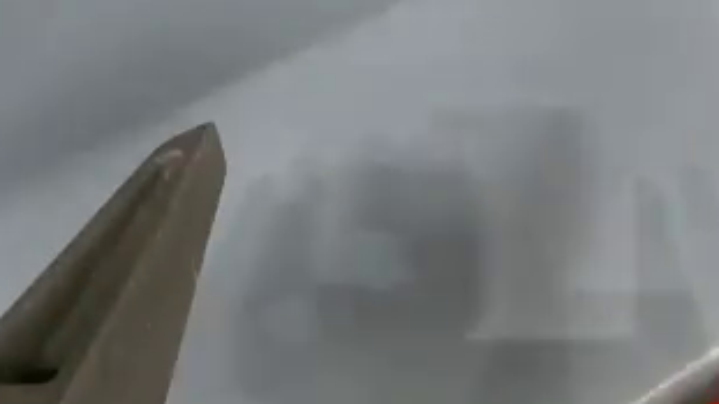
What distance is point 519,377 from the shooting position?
17.5 centimetres

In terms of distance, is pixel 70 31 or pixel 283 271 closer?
pixel 283 271

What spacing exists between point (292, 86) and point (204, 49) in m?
0.030

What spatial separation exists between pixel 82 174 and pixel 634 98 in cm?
15.2

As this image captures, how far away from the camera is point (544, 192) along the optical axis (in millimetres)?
193

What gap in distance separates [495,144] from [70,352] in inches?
5.39

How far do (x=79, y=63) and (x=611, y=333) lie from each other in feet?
0.550

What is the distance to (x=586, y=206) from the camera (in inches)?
7.47

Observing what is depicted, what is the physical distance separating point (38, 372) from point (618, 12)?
0.599 ft

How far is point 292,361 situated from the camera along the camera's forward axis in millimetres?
186

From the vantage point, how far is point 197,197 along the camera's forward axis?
0.118 meters

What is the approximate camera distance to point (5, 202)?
21.6 centimetres

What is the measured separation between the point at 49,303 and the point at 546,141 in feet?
0.459

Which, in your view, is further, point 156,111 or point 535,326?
point 156,111

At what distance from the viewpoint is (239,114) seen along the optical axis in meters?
0.217

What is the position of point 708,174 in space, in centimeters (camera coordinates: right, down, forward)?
(9.2, -0.7, 18.8)

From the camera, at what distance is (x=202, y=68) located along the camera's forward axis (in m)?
0.225

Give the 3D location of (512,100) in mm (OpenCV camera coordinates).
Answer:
(43, -28, 206)

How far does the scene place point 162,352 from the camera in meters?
0.105

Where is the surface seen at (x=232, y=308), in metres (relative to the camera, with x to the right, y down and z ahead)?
(-0.031, 0.026, 0.194)

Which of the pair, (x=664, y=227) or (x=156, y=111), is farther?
(x=156, y=111)
